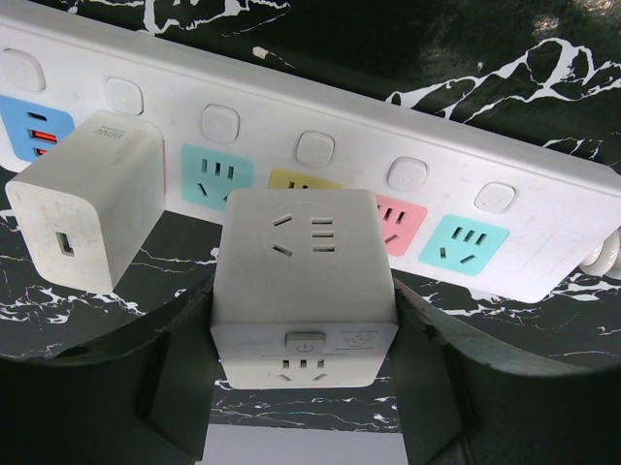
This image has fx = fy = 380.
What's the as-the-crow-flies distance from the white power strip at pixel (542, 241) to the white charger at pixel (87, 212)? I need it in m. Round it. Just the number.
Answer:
0.20
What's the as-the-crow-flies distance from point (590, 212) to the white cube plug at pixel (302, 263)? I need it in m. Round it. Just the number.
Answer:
0.14
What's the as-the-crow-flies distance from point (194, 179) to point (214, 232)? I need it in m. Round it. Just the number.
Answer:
0.07
